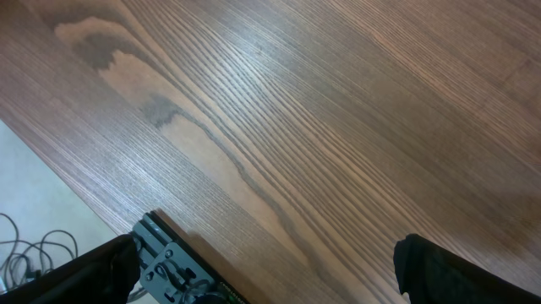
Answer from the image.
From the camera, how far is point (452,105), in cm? Point (452,105) has a depth from the camera of 33.6 cm.
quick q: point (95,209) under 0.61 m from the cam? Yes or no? yes
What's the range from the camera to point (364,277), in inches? Looking through the camera, point (364,277) is about 13.2 in away.
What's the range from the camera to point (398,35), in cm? In camera coordinates, point (398,35) has a depth of 34.6 cm.
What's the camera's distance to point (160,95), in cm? From the lens, point (160,95) is about 37.1 cm away.
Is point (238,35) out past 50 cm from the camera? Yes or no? no
